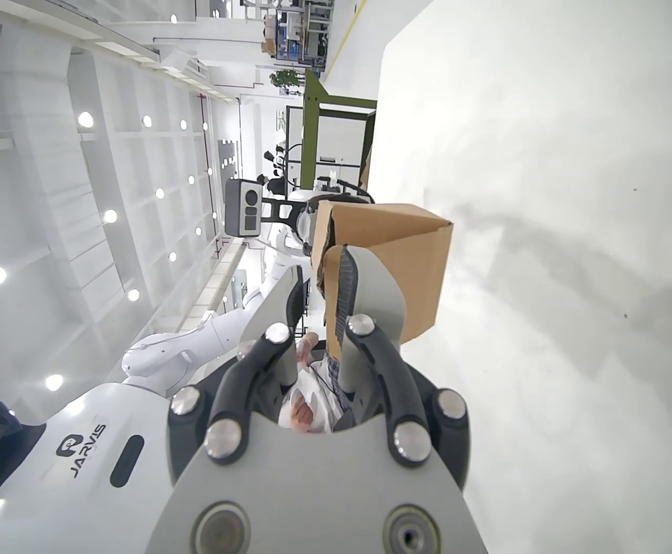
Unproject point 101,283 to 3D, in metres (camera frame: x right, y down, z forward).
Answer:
(-3.746, 0.262, 4.082)

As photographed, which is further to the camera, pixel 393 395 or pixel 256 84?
pixel 256 84

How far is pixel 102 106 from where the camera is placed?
3.783 m

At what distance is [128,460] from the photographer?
328mm

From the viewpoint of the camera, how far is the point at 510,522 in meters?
0.211

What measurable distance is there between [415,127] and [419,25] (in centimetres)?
15.8

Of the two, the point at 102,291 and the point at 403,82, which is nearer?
the point at 403,82

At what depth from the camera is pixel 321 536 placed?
4.2cm

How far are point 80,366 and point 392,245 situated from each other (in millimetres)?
5288

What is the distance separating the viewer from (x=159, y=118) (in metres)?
5.074

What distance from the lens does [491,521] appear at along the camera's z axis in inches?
9.28

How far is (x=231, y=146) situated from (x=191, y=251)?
3.013 metres

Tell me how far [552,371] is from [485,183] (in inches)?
7.46

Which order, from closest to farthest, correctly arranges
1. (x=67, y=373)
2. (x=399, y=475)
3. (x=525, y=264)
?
1. (x=399, y=475)
2. (x=525, y=264)
3. (x=67, y=373)

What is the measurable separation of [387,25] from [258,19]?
410.3 centimetres

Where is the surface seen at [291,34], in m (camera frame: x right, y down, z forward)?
(-0.564, -4.132, 4.155)

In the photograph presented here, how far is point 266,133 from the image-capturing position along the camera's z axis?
20.389 ft

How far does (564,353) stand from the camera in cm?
17.3

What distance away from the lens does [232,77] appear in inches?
230.95

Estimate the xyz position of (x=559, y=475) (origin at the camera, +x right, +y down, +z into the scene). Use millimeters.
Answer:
(186, 162, 168)

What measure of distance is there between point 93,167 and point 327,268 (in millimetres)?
5778

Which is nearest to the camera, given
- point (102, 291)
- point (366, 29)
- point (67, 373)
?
point (366, 29)

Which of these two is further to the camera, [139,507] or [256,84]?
[256,84]
